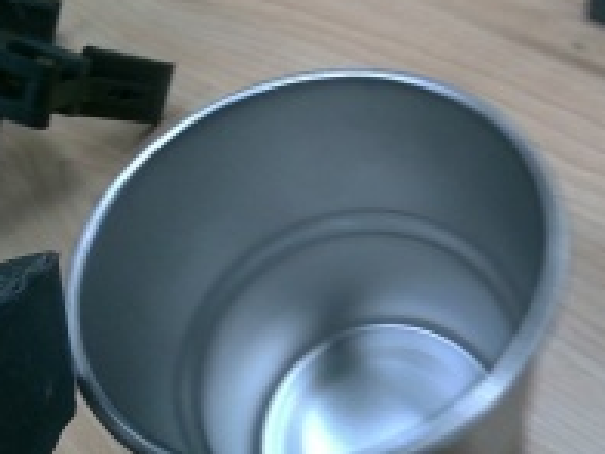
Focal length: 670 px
Tell me which of the spot at pixel (118, 288) and the cup at (322, 325) is more distant from the lens.
cup at (322, 325)
Tell me which of the spot at pixel (140, 294) and the spot at pixel (121, 26) is more distant from the lens.
spot at pixel (121, 26)
Tell me which of the spot at pixel (94, 50) and the spot at pixel (368, 220) is more distant from the lens.
spot at pixel (94, 50)
In this picture, how far from the camera is the spot at pixel (208, 276)? (in centimeters)
14.8
Camera distance of the spot at pixel (353, 168)? (in centimeters)
14.1
Estimate how far the spot at pixel (208, 276) lies from the cup at (322, 325) in the physical scene. (in centimeters)
4.0
If you stretched a string from the spot at pixel (353, 168) straight to the spot at pixel (140, 294), how long would it be? (in centimeters)
5.0
